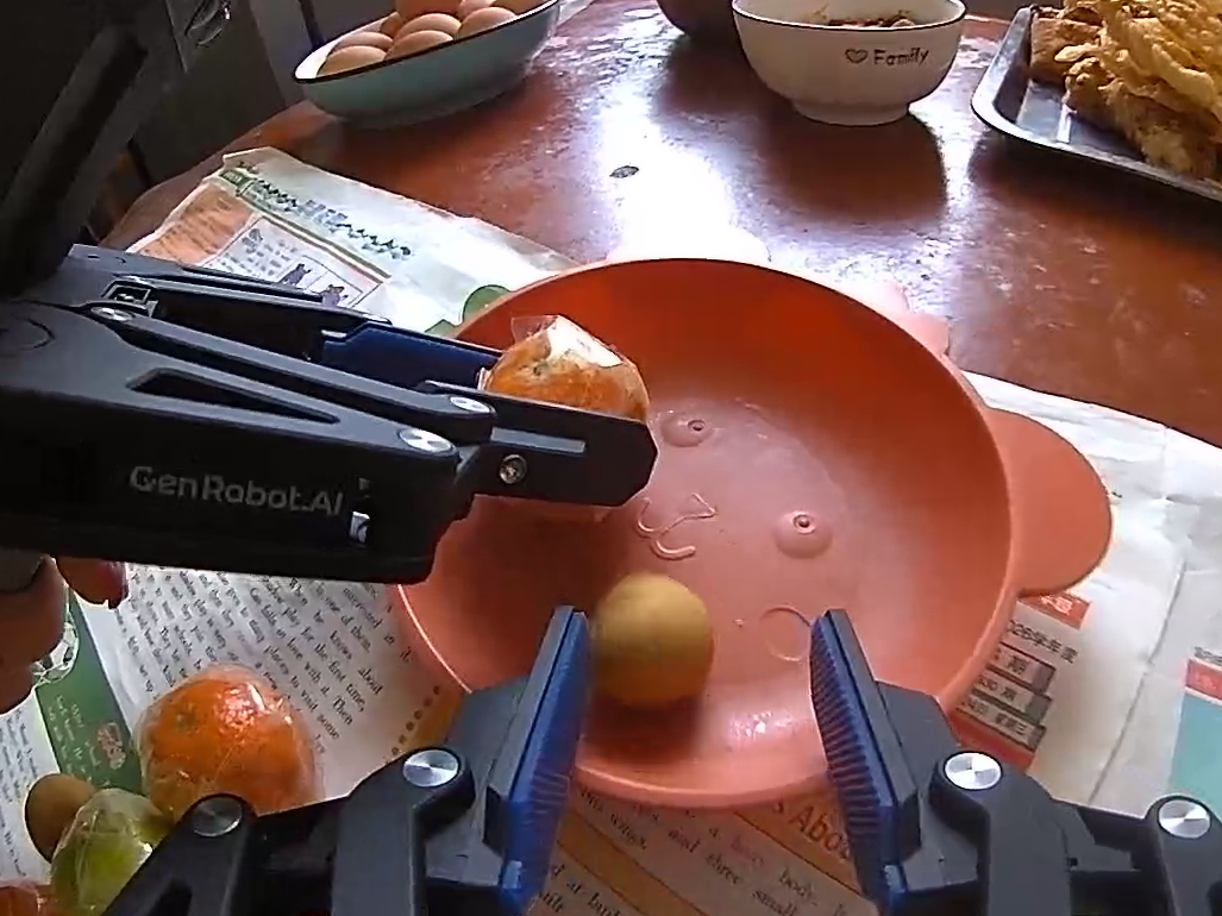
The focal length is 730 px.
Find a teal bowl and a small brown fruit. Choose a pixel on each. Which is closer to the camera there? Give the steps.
Teal bowl: pixel (456, 64), depth: about 36.0 cm
Small brown fruit: pixel (653, 641), depth: about 13.0 cm
Compare the depths: 13.0 < 36.0
Closer: small brown fruit
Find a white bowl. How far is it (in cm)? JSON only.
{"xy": [845, 58], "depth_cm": 27.9}
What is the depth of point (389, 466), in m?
0.081
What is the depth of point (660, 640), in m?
0.131
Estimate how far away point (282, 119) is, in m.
0.472
